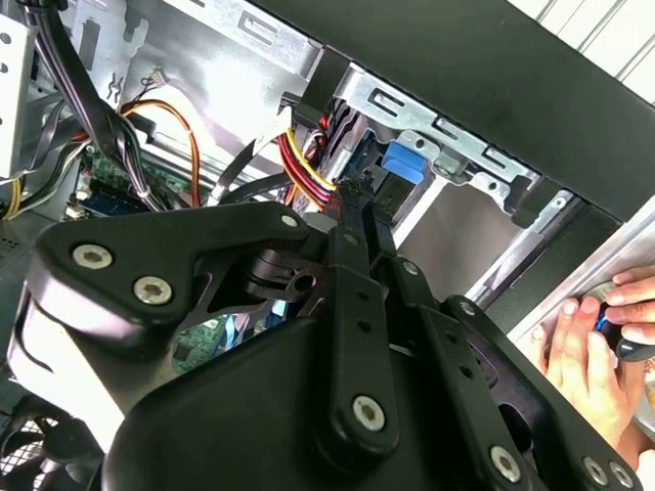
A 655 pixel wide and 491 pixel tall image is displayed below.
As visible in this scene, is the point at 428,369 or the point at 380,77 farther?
the point at 380,77

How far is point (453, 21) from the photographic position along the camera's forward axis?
119 millimetres

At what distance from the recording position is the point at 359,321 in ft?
0.274

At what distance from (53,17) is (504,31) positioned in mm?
162

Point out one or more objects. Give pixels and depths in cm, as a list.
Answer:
- blue carrier (398, 165): 15.4 cm

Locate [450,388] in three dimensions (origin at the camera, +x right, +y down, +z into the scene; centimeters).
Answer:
(2.4, 2.7, 7.7)

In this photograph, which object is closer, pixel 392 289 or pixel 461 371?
pixel 461 371

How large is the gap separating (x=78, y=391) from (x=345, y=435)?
46mm

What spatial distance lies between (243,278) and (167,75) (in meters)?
0.240

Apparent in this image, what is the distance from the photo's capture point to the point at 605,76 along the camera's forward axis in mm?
127

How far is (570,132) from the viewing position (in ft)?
0.447

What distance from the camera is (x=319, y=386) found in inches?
2.75

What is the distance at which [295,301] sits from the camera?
0.115 m

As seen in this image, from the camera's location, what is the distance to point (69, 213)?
0.308 meters

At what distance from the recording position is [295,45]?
12.6 cm

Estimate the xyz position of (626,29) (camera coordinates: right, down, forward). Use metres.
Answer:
(0.204, -0.145, 0.272)

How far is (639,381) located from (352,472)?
1.564 feet
